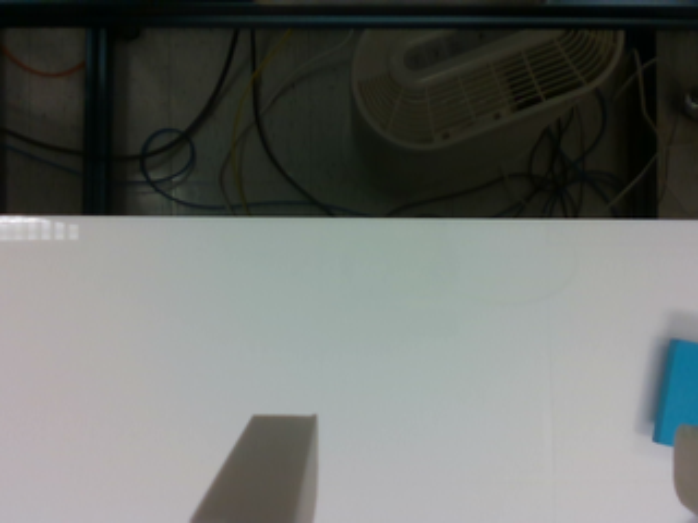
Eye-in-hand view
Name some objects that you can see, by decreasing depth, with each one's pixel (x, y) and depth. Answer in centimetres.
black cable: [203, 114], 143.4 cm
black cable: [273, 160], 141.8 cm
black cable: [561, 179], 139.5 cm
black cable: [526, 201], 139.5 cm
white air purifier: [432, 110], 98.6 cm

